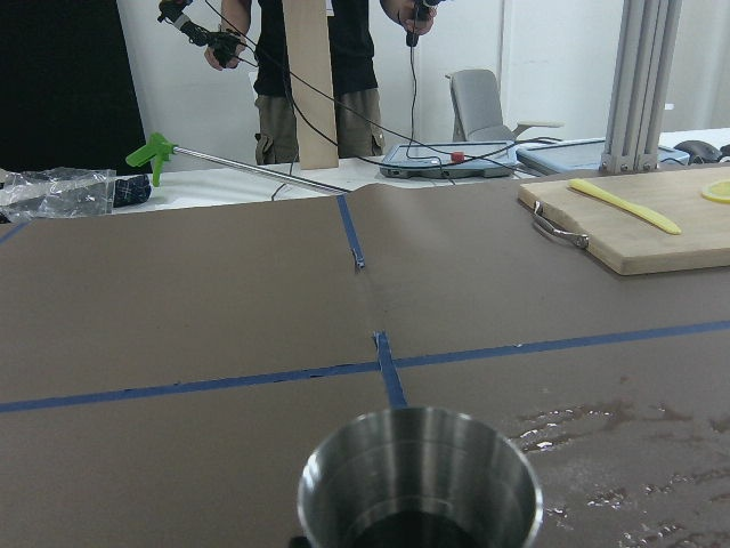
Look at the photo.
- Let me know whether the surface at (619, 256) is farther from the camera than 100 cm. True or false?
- False
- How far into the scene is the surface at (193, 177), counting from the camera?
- 128.4 cm
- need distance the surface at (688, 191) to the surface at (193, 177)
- 105.3 cm
